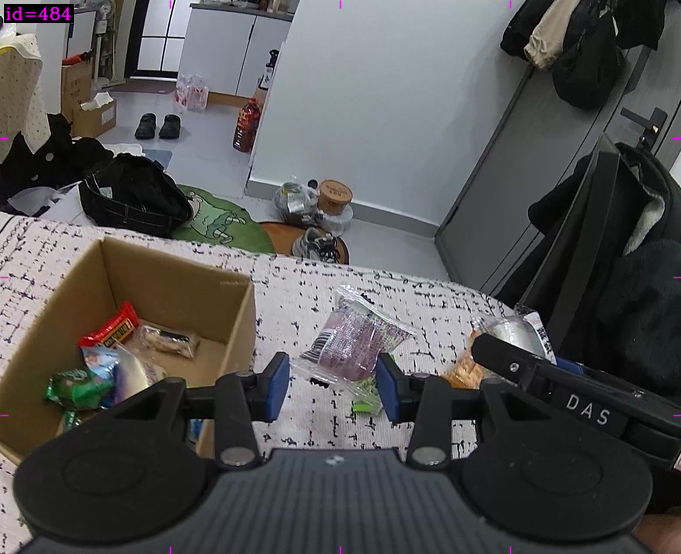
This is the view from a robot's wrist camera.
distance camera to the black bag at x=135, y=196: 82.4 cm
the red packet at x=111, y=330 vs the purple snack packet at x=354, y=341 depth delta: 8.5 cm
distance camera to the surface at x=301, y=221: 122.0 cm
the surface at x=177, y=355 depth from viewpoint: 26.9 cm
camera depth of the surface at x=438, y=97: 107.9 cm
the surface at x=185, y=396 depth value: 8.5 cm
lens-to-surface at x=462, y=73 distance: 100.3 cm
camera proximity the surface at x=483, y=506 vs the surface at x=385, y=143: The surface at x=483, y=506
